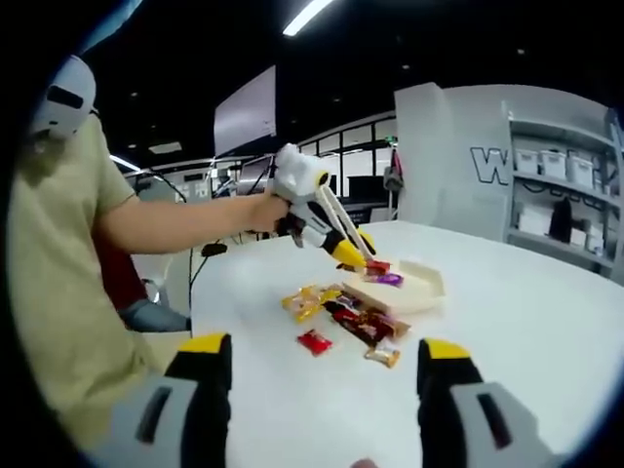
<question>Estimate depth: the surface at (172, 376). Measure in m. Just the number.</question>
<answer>0.054</answer>
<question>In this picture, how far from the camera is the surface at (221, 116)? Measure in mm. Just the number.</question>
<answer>909</answer>
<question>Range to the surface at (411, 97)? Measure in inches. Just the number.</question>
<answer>85.2</answer>
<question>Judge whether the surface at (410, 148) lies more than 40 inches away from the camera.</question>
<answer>Yes</answer>
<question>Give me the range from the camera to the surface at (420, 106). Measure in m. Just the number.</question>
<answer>2.119</answer>
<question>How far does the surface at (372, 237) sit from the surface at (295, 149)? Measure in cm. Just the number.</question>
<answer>64.2</answer>
